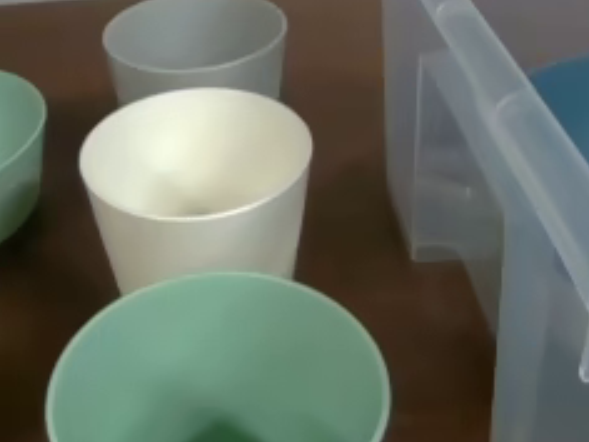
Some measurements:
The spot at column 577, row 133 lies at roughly 34.7cm from the camera.
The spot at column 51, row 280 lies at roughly 33.6cm from the camera.
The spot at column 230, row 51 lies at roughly 36.3cm from the camera.
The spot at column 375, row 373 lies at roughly 19.5cm from the camera.
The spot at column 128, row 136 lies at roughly 28.1cm from the camera.
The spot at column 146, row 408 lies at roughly 22.3cm from the camera.
